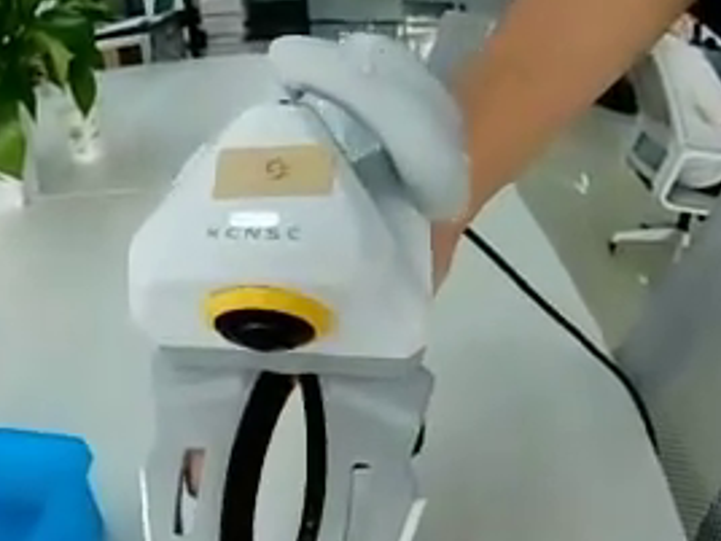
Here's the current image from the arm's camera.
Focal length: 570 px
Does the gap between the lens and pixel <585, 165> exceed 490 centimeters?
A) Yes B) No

B

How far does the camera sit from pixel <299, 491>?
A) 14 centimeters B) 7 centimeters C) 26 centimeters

C

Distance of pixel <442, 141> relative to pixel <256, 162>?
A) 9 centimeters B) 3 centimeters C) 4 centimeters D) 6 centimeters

C

